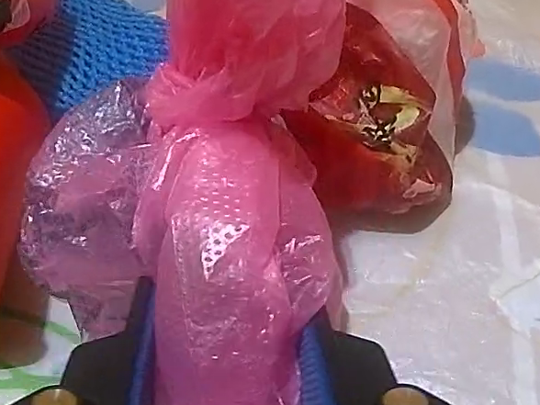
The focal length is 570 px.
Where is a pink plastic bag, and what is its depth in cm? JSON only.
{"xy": [230, 232], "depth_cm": 10.2}
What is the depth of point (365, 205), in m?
0.157
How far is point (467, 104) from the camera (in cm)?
20.1
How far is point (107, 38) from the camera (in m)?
0.259
